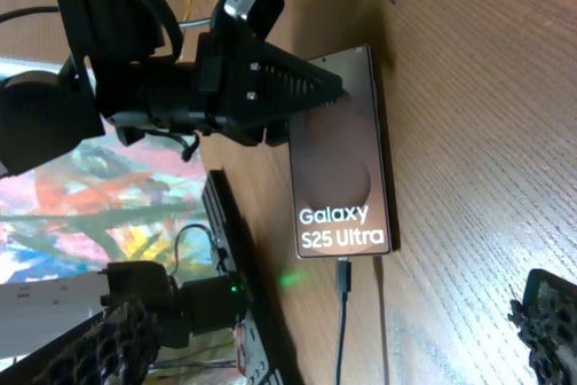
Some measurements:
the phone left/right from fingers	0.011 metres right.
the phone depth along approach from the jaw tips	0.200 metres.
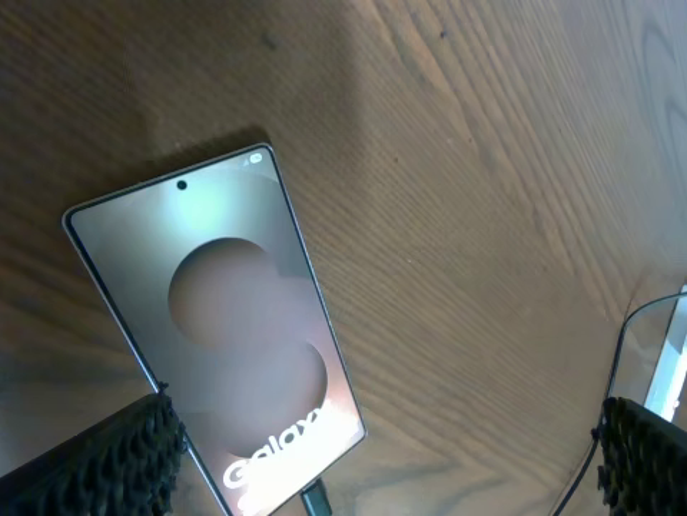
the phone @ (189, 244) left/right from fingers	0.077 metres left.
the phone depth along approach from the jaw tips	0.085 metres.
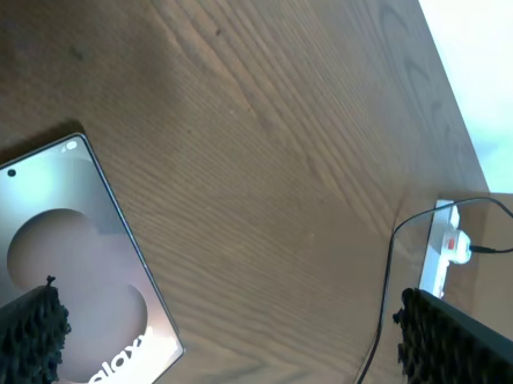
the phone left/right from fingers	0.100 metres left.
the phone depth along approach from the jaw tips	0.077 metres.
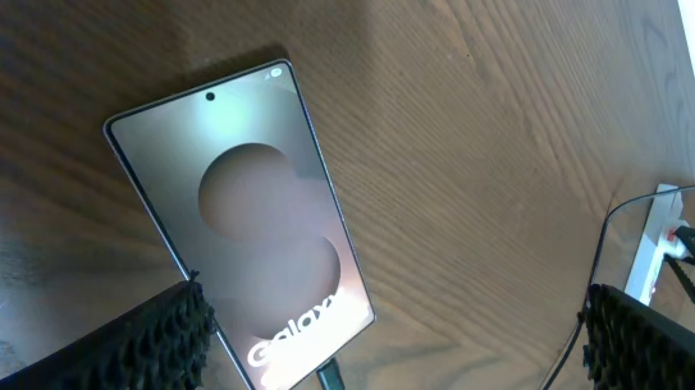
the phone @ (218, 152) left/right from fingers	0.078 metres left.
the phone depth along approach from the jaw tips	0.084 metres.
